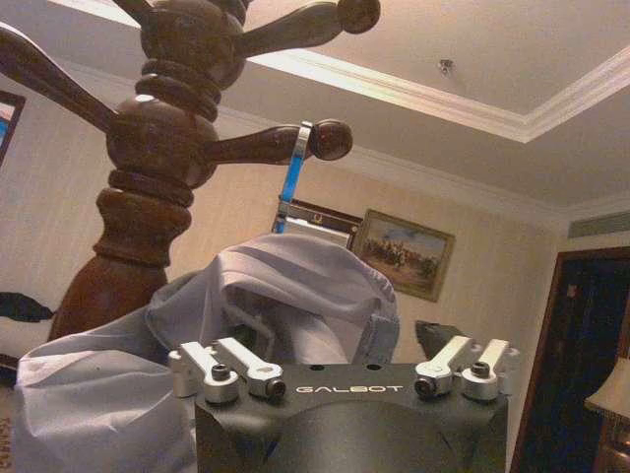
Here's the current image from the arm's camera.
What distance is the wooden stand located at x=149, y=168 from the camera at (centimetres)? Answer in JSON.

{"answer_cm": 29.5}

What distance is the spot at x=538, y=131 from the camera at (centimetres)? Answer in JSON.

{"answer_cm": 236.1}

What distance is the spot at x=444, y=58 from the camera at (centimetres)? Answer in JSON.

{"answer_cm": 210.1}

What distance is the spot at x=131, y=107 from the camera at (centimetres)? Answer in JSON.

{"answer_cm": 29.4}

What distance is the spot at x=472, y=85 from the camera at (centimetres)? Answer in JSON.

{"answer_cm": 227.5}

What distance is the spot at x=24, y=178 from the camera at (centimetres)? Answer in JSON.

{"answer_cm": 327.4}

